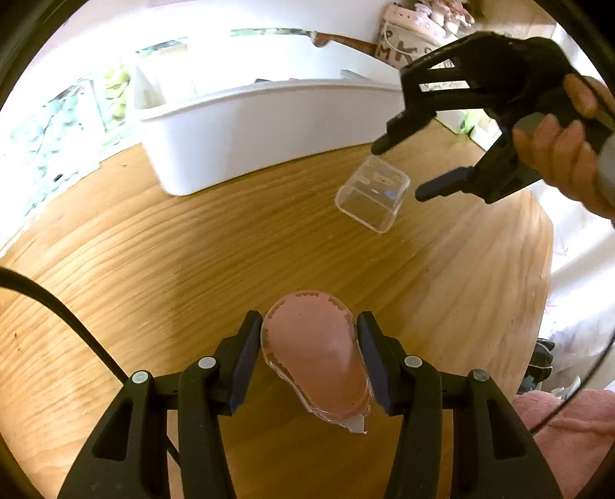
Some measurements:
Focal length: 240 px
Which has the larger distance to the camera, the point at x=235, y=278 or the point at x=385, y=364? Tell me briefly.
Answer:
The point at x=235, y=278 is further.
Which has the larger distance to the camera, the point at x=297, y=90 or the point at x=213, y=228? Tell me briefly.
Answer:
The point at x=213, y=228 is further.
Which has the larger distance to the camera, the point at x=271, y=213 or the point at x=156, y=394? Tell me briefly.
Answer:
The point at x=271, y=213 is further.
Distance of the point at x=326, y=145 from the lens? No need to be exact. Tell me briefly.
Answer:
It's roughly 9 inches from the lens.
